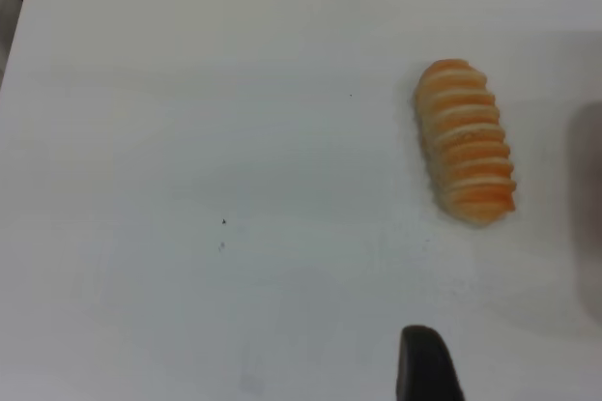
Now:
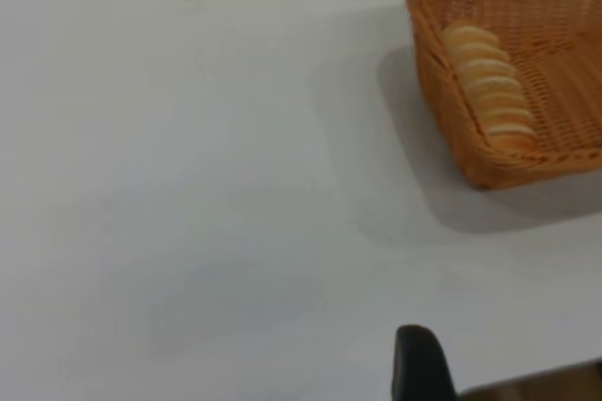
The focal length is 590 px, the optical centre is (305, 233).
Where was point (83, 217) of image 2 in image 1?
[195, 236]
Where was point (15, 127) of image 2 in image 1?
[150, 128]
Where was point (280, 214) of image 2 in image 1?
[382, 274]
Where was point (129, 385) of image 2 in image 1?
out of view
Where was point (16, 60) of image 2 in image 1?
[163, 56]
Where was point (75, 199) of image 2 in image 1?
[191, 216]
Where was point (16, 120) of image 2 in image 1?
[152, 121]
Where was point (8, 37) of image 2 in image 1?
[158, 29]
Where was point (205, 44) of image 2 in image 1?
[346, 71]
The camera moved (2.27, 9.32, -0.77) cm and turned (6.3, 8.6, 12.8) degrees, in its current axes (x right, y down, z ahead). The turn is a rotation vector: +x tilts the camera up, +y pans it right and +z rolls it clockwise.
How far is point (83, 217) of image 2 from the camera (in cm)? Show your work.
Match in image 1: (195, 236)
Lens distortion: small
Without the rotation = (195, 236) rotated by (-6.3, -8.6, -12.8) degrees = (110, 338)
Disparity in y = 338 - 217 = 121 px
Pixels from centre = 338 - 233 = 105 px
Depth = (focal length * move down - pixels from centre * move ahead) / disparity = (590 * 9.32 - 105 * (-0.77)) / 121 = (5498.8 - (-80.85)) / 121 = 5579.65 / 121 = 46.1 cm
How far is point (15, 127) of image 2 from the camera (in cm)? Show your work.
Match in image 1: (150, 128)
Lens distortion: small
Without the rotation = (150, 128) rotated by (-6.3, -8.6, -12.8) degrees = (40, 238)
Disparity in y = 238 - 127 = 111 px
Pixels from centre = 238 - 233 = 5 px
Depth = (focal length * move down - pixels from centre * move ahead) / disparity = (590 * 9.32 - 5 * (-0.77)) / 111 = (5498.8 - (-3.85)) / 111 = 5502.65 / 111 = 49.6 cm
